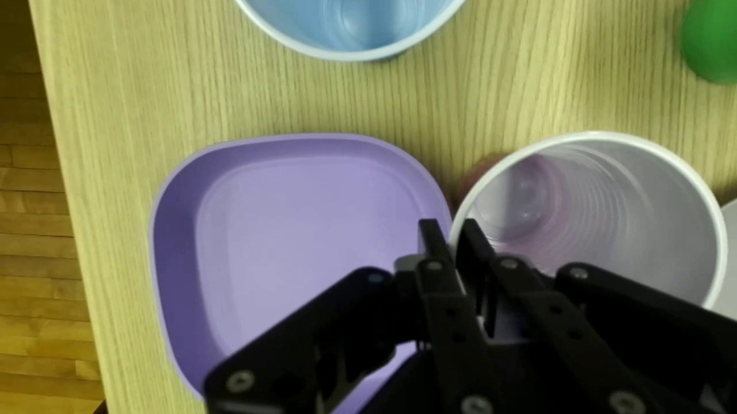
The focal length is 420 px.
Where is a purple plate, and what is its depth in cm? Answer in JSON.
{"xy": [288, 209], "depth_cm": 27.4}
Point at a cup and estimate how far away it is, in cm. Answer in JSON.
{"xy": [346, 30], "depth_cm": 25.8}
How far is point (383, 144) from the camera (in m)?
0.249
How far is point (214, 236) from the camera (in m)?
0.282
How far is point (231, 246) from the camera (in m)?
0.282
